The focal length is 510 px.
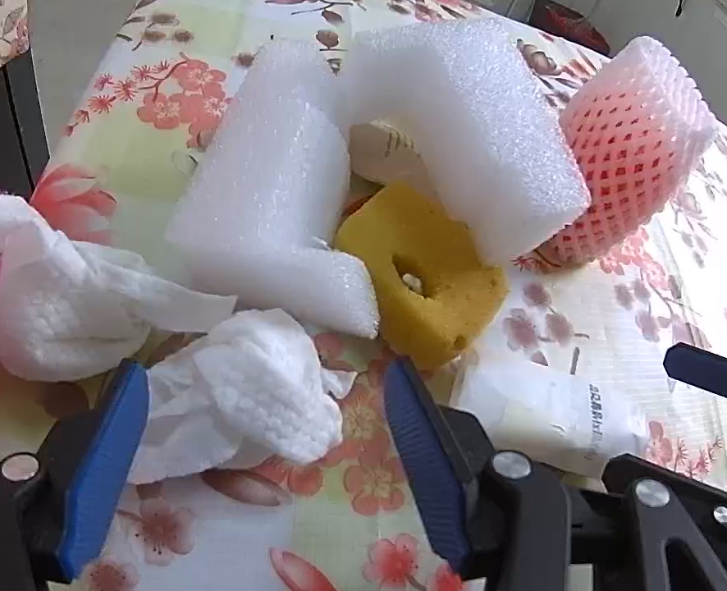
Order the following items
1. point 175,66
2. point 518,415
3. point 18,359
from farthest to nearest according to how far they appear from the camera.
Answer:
point 175,66 > point 518,415 > point 18,359

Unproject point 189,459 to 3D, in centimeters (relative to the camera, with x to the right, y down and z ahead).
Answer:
(-4.6, 4.6, 12.9)

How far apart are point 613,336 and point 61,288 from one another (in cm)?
25.5

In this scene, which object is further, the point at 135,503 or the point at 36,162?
the point at 36,162

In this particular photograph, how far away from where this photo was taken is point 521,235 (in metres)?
0.17

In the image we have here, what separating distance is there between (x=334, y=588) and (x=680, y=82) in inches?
9.73

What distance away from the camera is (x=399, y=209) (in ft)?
0.65

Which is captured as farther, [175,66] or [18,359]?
[175,66]

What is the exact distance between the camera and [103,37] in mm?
1101

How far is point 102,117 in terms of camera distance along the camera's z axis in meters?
0.21

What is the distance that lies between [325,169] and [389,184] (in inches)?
2.22

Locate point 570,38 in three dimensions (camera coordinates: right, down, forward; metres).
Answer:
(0.703, -0.786, 1.380)

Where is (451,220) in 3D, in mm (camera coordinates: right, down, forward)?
(36, -30, 203)

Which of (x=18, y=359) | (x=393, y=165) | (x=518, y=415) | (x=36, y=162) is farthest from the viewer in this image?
(x=36, y=162)

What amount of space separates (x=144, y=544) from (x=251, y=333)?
81mm

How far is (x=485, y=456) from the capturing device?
0.289 ft

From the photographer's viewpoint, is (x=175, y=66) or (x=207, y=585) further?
(x=175, y=66)

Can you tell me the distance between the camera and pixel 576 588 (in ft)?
0.59

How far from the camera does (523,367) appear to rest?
7.65 inches

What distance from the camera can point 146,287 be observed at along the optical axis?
0.13m

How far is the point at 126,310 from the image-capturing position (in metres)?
0.14

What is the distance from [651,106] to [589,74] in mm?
270

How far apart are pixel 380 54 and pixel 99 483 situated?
0.16m
